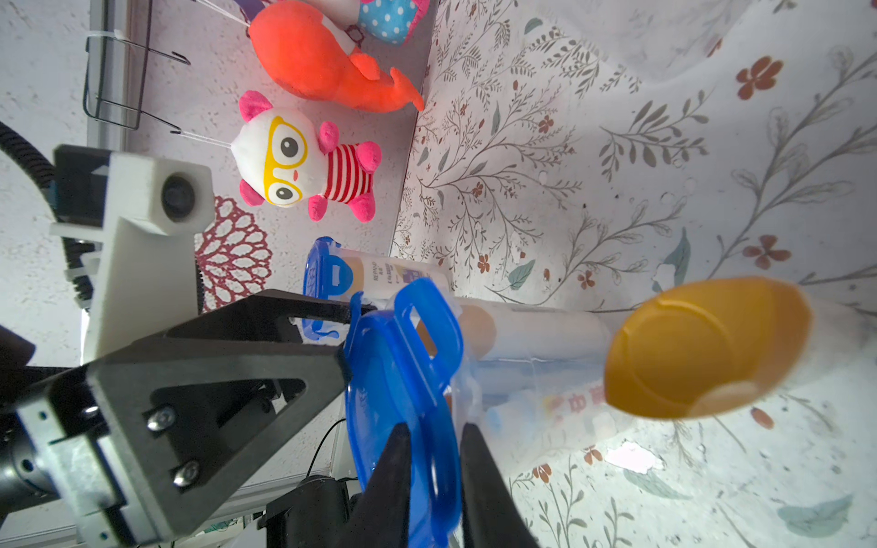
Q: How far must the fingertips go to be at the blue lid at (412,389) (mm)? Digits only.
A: 17
